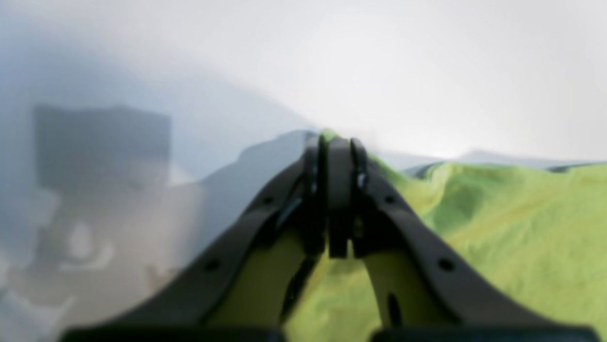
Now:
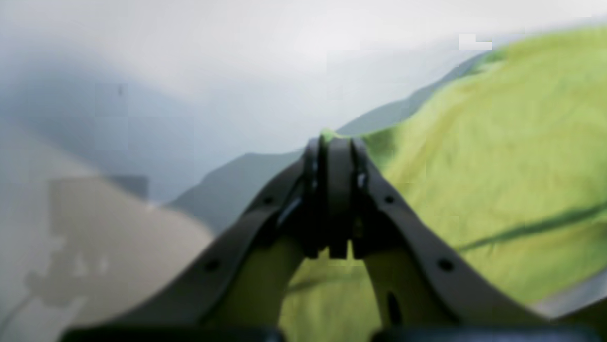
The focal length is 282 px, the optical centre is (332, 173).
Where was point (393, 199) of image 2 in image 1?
on the gripper
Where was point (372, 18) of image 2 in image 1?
[458, 103]
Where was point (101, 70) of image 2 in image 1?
[103, 152]
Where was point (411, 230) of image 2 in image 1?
on the gripper
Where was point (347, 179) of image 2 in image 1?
on the gripper
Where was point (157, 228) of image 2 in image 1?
hidden
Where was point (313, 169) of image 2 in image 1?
on the gripper
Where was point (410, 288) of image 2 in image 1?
on the gripper
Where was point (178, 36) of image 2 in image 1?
[207, 114]
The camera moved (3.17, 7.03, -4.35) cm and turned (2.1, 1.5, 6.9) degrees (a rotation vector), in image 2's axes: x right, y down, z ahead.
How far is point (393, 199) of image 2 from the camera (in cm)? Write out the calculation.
Match in image 1: it moves with the camera, so can't triangulate
Estimated depth: about 8.8 cm
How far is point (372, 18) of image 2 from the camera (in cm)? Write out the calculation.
Match in image 1: (458, 103)
Lens distortion: small
Corrected for the turn = (458, 103) rotated by (-2.1, -1.5, -6.9) degrees = (440, 101)
Parallax in y = 101 - 18 = 83 px
Pixels from centre = 101 - 173 = -72 px
Depth = (focal length * move down - pixels from centre * move ahead) / parallax = (282 * 7.03 - (-72) * (-4.35)) / 83 = (1982.46 - 313.2) / 83 = 1669.26 / 83 = 20.1 cm
